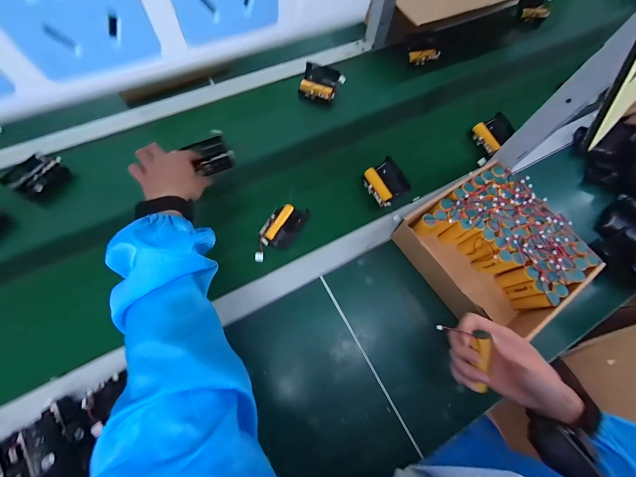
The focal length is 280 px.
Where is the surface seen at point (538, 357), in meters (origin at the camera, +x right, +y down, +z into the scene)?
(0.242, 0.131, 0.302)

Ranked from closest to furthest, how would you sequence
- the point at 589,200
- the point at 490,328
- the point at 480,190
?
1. the point at 490,328
2. the point at 480,190
3. the point at 589,200

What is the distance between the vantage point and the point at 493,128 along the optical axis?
0.602 meters

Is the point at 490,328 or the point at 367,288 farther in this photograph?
the point at 367,288

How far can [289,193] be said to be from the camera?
543 millimetres

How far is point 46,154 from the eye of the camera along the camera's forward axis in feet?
1.644

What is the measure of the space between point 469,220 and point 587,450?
295 mm

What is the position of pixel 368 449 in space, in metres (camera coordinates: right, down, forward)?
(0.069, 0.289, 0.377)

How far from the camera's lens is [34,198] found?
471 mm

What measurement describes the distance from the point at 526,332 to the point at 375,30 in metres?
0.714

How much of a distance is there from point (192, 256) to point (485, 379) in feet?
1.150

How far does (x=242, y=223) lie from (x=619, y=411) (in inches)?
29.43

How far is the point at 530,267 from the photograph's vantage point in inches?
16.61

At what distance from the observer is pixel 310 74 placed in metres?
0.614

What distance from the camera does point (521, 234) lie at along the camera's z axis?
443 millimetres

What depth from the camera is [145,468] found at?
19.7 cm

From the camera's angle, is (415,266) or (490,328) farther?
(415,266)

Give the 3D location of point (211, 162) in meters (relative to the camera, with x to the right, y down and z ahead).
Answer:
(-0.171, -0.123, 0.443)

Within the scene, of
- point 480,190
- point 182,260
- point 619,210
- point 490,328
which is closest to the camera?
point 182,260

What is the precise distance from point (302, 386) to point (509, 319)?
35.9 centimetres

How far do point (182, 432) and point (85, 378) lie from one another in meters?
0.298

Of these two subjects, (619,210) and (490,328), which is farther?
(619,210)

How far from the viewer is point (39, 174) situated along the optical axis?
18.56 inches
